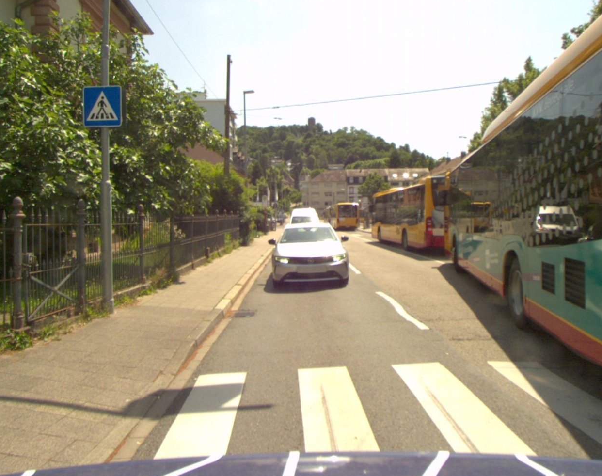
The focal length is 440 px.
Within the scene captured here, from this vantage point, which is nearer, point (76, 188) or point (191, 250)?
point (76, 188)

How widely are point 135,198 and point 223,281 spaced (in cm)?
329

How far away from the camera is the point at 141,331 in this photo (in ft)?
20.9

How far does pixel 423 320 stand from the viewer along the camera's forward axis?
6.95 m

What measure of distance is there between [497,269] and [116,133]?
6.01m

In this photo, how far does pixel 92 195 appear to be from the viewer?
759 cm

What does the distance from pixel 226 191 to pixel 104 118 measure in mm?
16616

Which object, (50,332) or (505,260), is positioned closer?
(50,332)

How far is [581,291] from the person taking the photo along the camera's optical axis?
3691 mm

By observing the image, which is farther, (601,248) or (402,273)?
(402,273)

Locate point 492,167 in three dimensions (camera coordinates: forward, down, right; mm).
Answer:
(7175, -1141, 3065)

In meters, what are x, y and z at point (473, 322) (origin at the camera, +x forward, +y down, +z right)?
(6.70, 1.27, 2.57)

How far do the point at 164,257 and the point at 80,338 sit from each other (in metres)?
4.08

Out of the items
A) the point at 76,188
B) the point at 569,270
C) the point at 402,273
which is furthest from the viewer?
the point at 402,273

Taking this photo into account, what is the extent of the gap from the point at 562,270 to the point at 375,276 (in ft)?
26.3

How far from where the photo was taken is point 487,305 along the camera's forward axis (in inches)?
311

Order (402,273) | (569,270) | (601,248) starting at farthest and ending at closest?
(402,273)
(569,270)
(601,248)

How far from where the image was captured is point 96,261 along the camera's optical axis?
13.3m

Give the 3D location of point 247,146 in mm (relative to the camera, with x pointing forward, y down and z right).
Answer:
(25081, -5245, -3136)

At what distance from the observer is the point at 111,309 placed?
6933 mm

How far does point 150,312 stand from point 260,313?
77.4 inches

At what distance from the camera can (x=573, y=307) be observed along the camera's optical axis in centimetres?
392

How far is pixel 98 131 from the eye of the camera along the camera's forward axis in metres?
6.40
